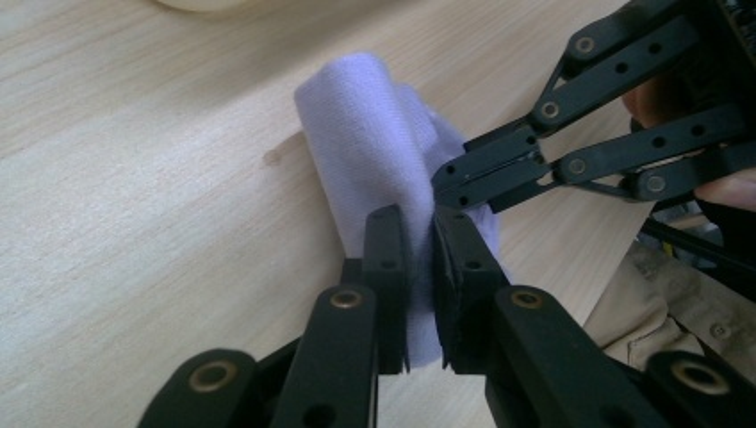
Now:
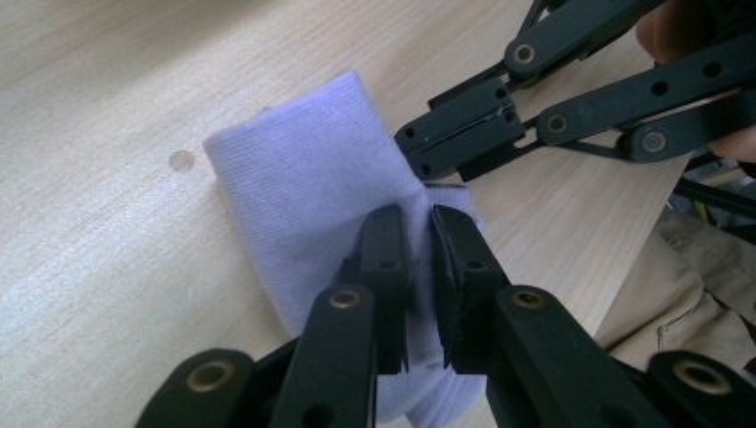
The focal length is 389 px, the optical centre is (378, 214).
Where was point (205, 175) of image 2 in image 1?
[288, 170]
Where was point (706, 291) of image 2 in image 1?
[670, 316]
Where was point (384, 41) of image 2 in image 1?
[426, 78]
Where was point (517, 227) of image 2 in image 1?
[522, 237]
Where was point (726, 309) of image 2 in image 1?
[686, 332]
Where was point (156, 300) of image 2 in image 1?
[247, 266]
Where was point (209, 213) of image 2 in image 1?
[290, 201]
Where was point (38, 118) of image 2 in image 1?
[172, 115]
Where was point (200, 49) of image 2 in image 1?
[290, 71]
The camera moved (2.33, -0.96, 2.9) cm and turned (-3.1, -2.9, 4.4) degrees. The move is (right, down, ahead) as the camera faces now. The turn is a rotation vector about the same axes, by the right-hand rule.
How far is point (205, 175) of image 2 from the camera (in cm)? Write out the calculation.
In image 1: (288, 170)
Lens distortion: small
Corrected for the turn = (288, 170) rotated by (3.1, 2.9, -4.4) degrees = (304, 155)
Shift in x = 304 - 205 = 99 px
Pixels from centre = 304 - 378 = -74 px
Depth = (focal length * move right - pixels from centre * move ahead) / shift = (389 * 2.33 - (-74) * 2.9) / 99 = (906.37 - (-214.6)) / 99 = 1120.97 / 99 = 11.3 cm
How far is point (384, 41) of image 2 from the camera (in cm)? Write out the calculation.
In image 1: (426, 78)
Lens distortion: small
Corrected for the turn = (426, 78) rotated by (3.1, 2.9, -4.4) degrees = (436, 49)
Shift in x = 436 - 384 = 52 px
Pixels from centre = 436 - 378 = 58 px
Depth = (focal length * move right - pixels from centre * move ahead) / shift = (389 * 2.33 - 58 * 2.9) / 52 = (906.37 - 168.2) / 52 = 738.17 / 52 = 14.2 cm
